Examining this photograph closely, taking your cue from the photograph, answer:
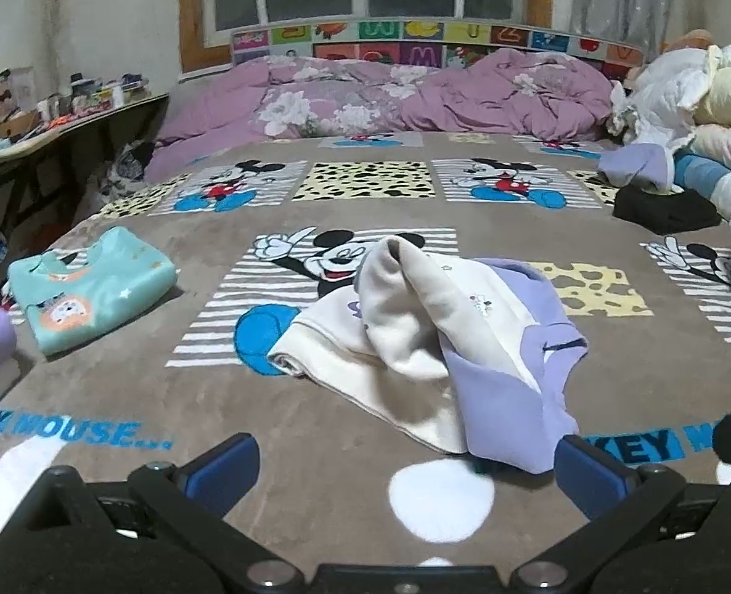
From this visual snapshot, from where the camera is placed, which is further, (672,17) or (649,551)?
(672,17)

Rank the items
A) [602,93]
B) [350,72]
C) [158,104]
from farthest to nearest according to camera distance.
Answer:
[158,104] > [350,72] > [602,93]

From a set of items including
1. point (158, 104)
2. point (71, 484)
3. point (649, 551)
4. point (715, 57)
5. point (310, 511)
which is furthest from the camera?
point (158, 104)

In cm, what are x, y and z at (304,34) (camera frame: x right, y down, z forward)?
(-26.1, -103.7, 159.7)

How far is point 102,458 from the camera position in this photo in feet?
1.019

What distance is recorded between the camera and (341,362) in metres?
0.380

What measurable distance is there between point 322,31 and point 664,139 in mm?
1292

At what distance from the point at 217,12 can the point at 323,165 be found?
1160mm

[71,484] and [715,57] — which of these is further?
[715,57]

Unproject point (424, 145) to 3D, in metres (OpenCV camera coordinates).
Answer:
(0.157, -0.425, 1.227)

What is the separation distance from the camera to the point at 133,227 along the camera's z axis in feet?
2.591

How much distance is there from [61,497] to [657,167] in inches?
42.19

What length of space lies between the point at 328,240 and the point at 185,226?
27.8 centimetres

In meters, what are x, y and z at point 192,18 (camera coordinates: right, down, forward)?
(-0.751, -1.182, 1.583)

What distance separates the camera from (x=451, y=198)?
80.5 centimetres

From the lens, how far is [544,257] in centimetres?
58.6

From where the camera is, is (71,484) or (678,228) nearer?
(71,484)

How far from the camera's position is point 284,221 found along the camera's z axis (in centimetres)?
74.6

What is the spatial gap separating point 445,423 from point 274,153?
1.065 metres

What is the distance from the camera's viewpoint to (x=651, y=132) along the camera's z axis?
3.372 feet

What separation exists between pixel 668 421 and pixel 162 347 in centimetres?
48.5

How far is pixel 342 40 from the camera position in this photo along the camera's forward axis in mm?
1607

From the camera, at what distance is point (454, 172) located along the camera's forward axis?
0.972 meters
